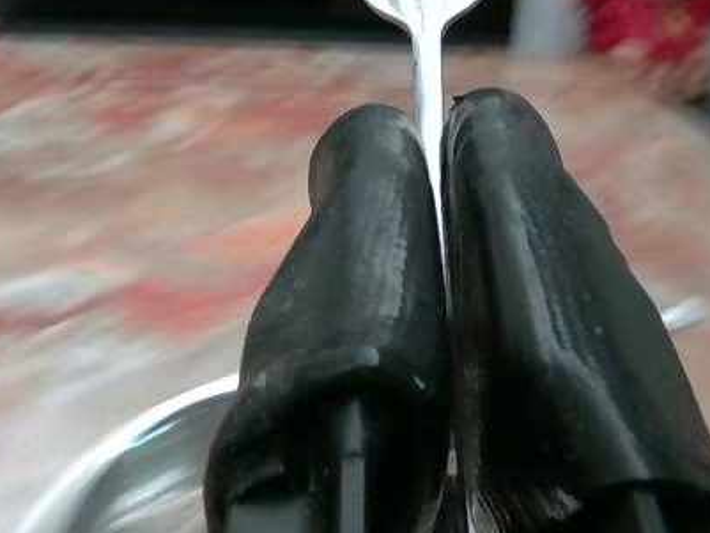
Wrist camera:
3D dist the spot at pixel (x=6, y=236) to the spot at pixel (x=192, y=418) = 24.6cm
3D dist the spot at pixel (x=69, y=232) to the spot at pixel (x=223, y=255) = 9.5cm
3D dist the spot at pixel (x=227, y=443) to the spot at pixel (x=131, y=252) = 36.3cm
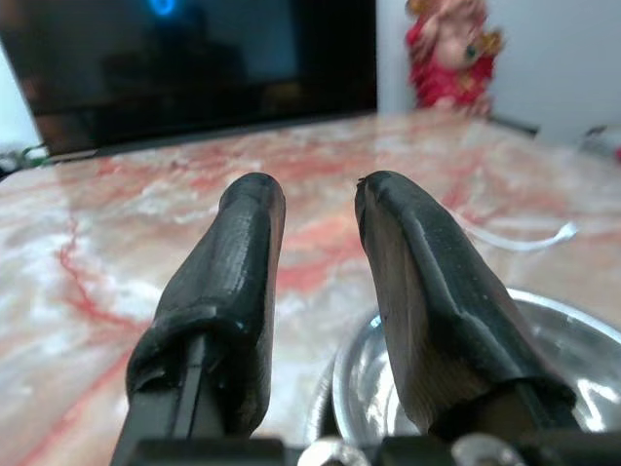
3D dist the spot at pixel (x=353, y=359) to the spot at pixel (x=321, y=307) = 10.8cm
3D dist the spot at pixel (x=350, y=408) to the spot at pixel (x=551, y=183) = 42.9cm
3D dist the spot at pixel (x=291, y=345) to the spot at pixel (x=361, y=167) = 36.6cm
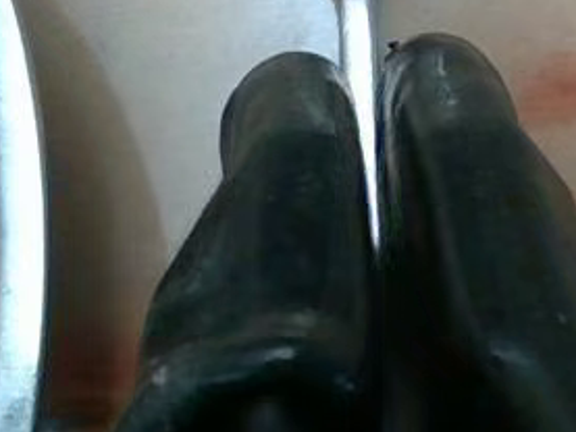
3D dist the spot at pixel (x=229, y=5) to the spot at pixel (x=163, y=86) = 1.4cm
3D dist the spot at pixel (x=15, y=171) to the spot at pixel (x=82, y=65) = 4.1cm
3D dist the spot at pixel (x=146, y=5) to the spot at pixel (x=127, y=86) = 1.2cm
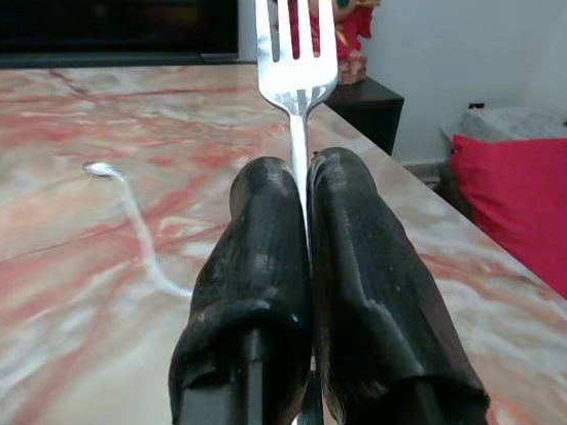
3D dist the spot at pixel (x=552, y=358) to the spot at pixel (x=376, y=158) = 27.8cm
3D dist the spot at pixel (x=49, y=403) to the spot at pixel (x=199, y=255) = 13.2cm
3D dist the spot at pixel (x=129, y=209) to the spot at pixel (x=215, y=213) = 7.3cm
